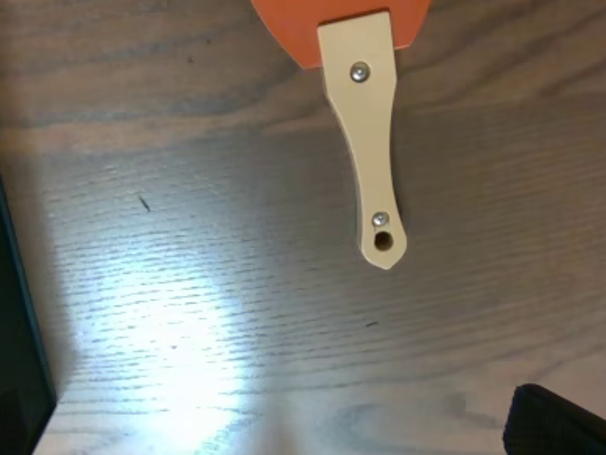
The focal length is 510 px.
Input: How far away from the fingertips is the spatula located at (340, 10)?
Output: 19.7 centimetres
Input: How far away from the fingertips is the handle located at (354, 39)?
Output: 19.2 centimetres
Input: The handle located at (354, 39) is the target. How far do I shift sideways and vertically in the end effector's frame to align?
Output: right 4.1 centimetres, then up 5.9 centimetres
